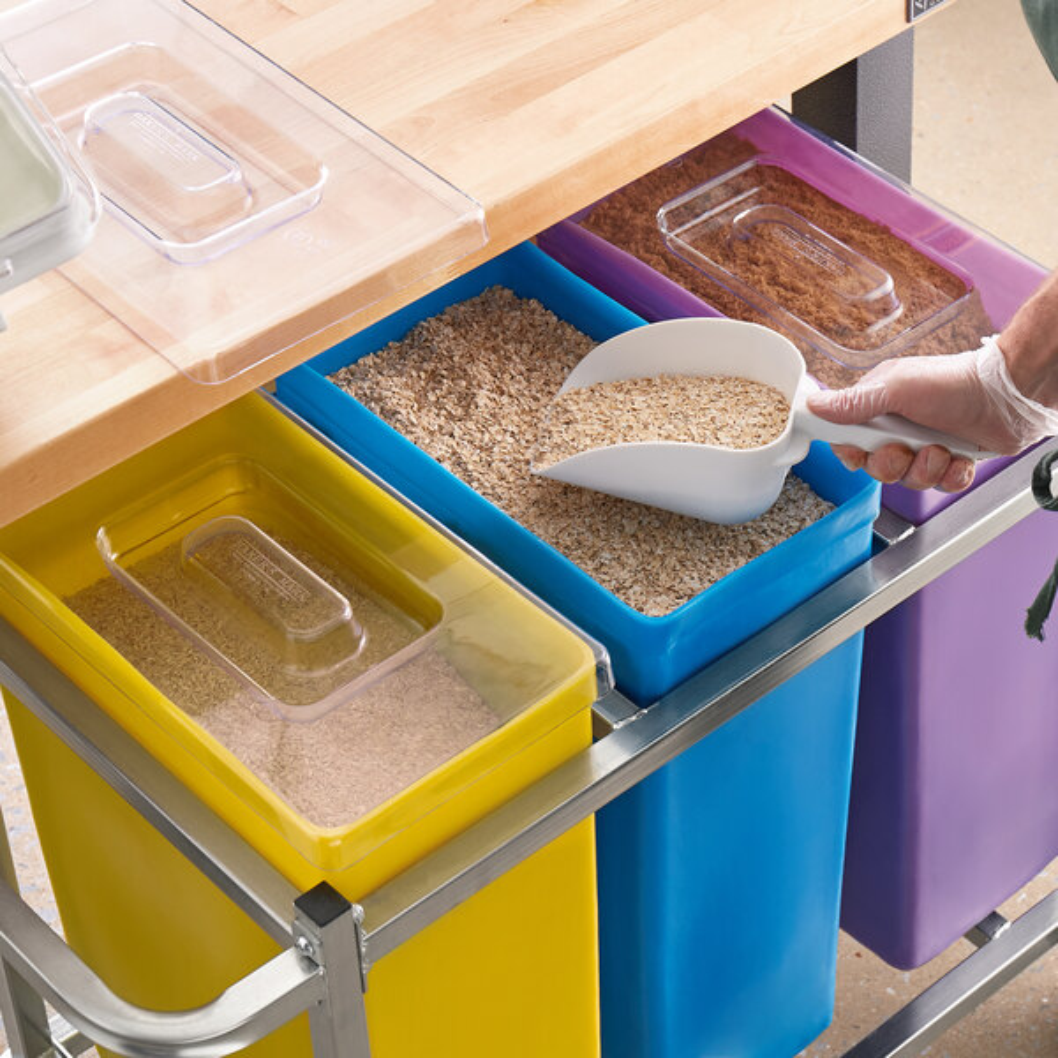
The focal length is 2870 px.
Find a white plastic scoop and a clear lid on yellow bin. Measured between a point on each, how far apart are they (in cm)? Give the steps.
White plastic scoop: at (706, 462), depth ≈ 178.3 cm
Clear lid on yellow bin: at (323, 640), depth ≈ 176.6 cm
Offset across the image ≈ 26.1 cm
Depth offset = 178.3 - 176.6 = 1.7 cm
Distance = √(offset across the image² + depth offset²) = √(26.1² + 1.7²) = 26.2 cm
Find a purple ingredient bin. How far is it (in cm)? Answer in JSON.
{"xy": [854, 194], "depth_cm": 207.5}
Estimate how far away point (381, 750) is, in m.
1.703
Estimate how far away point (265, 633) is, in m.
1.770
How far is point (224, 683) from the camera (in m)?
1.737
